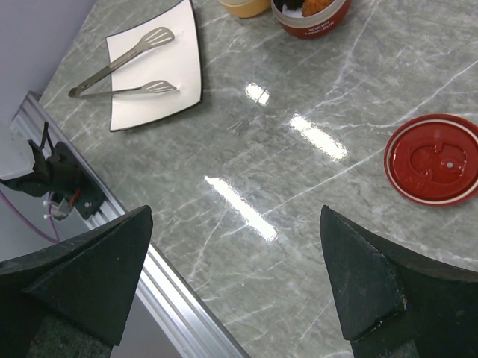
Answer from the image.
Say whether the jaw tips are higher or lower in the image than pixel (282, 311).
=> higher
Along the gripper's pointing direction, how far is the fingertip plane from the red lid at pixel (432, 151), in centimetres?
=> 18.8
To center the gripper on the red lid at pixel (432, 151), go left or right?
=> right
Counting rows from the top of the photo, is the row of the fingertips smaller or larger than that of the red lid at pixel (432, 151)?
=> larger
